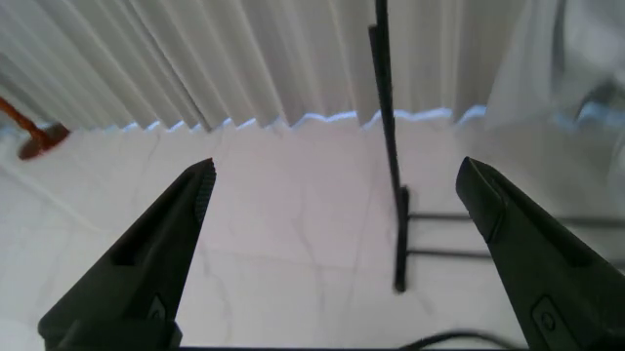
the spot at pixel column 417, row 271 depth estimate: 1.031 meters
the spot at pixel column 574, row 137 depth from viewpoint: 1.208 meters
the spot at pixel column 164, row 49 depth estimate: 1.511 meters
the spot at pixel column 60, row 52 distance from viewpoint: 1.729 meters
